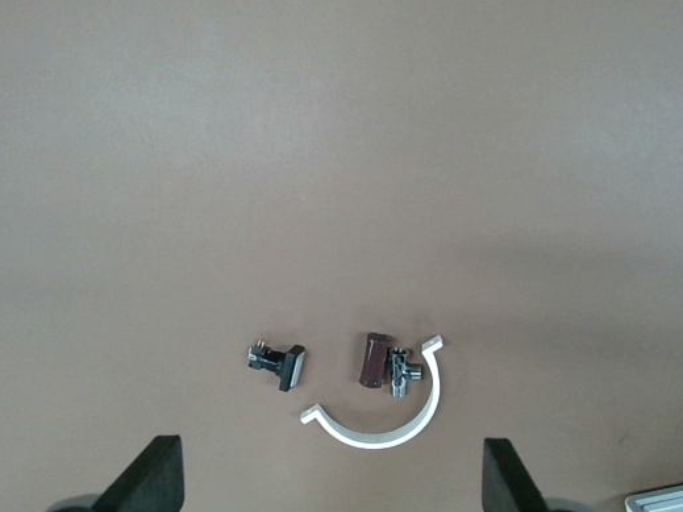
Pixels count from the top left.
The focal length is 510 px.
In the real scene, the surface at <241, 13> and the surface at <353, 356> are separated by 41.2 cm, point to point.
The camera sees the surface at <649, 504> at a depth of 60.3 cm.
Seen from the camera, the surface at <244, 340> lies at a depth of 63.4 cm.
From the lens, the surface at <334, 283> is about 61.3 cm away.
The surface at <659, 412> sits 60.6 cm from the camera.
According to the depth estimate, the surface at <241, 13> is 57.3 cm from the camera.
